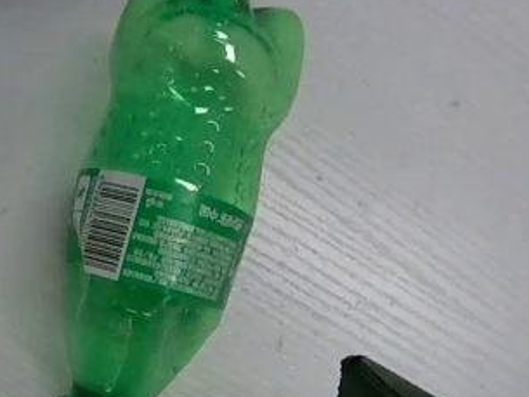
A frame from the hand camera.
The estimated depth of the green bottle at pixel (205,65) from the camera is 8 inches.
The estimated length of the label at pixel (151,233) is 2 inches.
